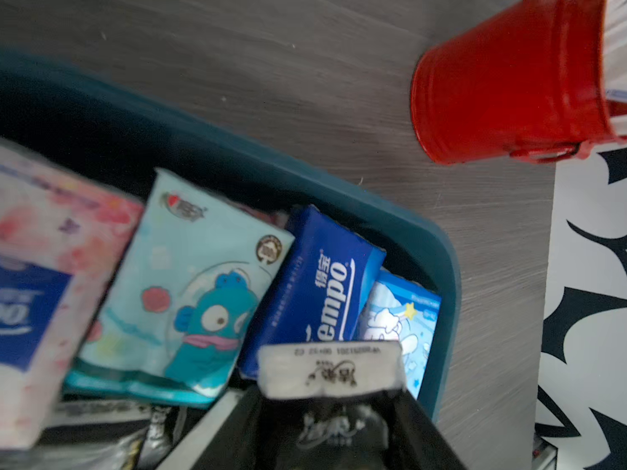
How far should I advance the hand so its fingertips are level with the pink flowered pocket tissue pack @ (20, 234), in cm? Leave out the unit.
0.7
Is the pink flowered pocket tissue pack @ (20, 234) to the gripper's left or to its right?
left
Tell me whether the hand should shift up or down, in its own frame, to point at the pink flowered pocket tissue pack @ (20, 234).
up
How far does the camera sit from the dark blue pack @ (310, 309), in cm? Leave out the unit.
12.3
